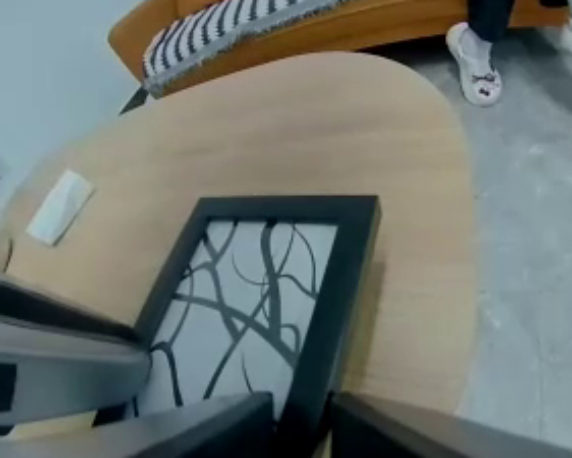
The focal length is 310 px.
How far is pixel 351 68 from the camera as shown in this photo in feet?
0.965

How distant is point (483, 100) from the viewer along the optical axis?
74.4 centimetres

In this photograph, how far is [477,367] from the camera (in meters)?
0.470

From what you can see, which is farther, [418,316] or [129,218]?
[129,218]

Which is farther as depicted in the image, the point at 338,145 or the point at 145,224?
the point at 145,224

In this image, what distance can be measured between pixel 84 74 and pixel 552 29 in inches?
86.71

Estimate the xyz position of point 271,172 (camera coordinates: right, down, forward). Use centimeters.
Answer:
(-1.2, -4.8, 25.6)

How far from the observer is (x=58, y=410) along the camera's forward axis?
0.283 ft

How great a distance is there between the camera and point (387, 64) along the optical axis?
0.276 meters

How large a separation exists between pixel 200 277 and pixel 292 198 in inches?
2.40

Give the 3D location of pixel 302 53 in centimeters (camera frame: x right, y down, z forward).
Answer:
(4.8, -57.1, 92.9)

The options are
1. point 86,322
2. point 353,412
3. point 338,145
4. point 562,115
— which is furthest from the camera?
point 562,115

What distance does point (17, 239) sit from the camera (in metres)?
0.476

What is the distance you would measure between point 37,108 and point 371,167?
5.758 ft

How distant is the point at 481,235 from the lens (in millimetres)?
592

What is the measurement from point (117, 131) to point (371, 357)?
0.534 meters

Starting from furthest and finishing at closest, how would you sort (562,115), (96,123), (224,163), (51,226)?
(96,123)
(562,115)
(51,226)
(224,163)

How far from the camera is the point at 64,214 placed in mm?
369

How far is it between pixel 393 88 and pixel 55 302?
0.968ft

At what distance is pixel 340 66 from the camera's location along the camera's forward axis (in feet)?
0.998

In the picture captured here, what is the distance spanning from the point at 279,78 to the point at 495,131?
0.678 m

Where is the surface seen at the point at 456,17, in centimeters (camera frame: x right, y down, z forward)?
(47.2, -60.9, 70.3)

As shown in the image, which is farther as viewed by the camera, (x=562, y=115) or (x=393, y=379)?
(x=562, y=115)
